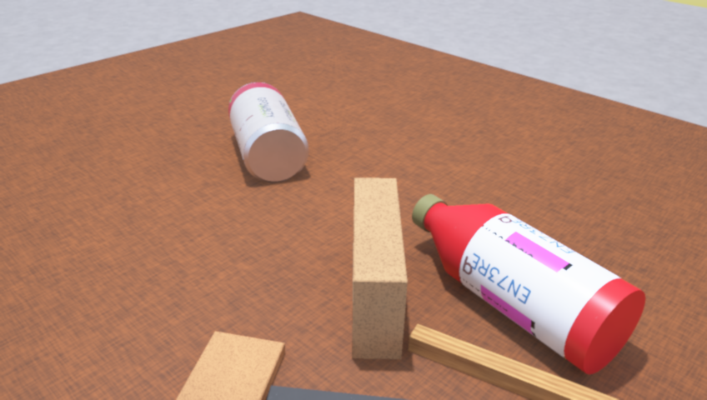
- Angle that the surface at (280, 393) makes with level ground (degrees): 0
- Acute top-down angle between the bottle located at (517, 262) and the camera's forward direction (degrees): 38
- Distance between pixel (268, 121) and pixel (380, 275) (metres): 0.260
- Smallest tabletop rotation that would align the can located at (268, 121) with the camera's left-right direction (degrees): 73
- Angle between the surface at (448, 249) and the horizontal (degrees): 76
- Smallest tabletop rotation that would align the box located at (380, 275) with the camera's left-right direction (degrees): 90
